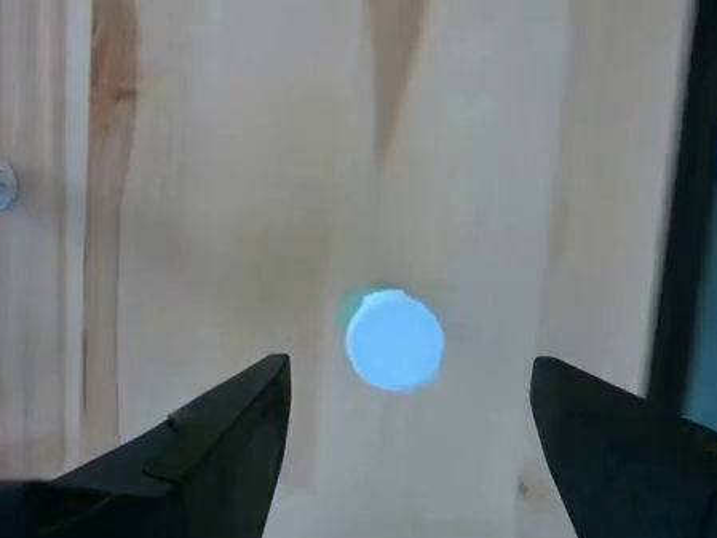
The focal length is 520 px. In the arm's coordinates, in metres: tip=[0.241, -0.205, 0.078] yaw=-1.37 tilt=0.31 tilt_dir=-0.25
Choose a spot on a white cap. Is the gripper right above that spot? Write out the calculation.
White cap: pixel (393, 329)
Spot straight below the gripper: (379, 336)
Gap right in the image ≈ 0.005 m
Gap up in the image ≈ 0.002 m
Image right, in the arm's axes = (cos(yaw), sin(yaw)) = (cos(-1.37), sin(-1.37)) = (0.199, -0.980)
Image up, in the arm's axes = (-sin(yaw), cos(yaw)) = (0.980, 0.199)
Move = gap right * image right + gap up * image up = 0.005 * (0.199, -0.980) + 0.002 * (0.980, 0.199) = (0.003, -0.005) m
Goal = tip + move = (0.241, -0.205) + (0.003, -0.005) = (0.244, -0.210) m
Distance to move = sqrt(0.003^2 + (-0.005)^2) = 0.006 m
Lined up (within 0.02 m)? 0.006 < 0.02, so yes
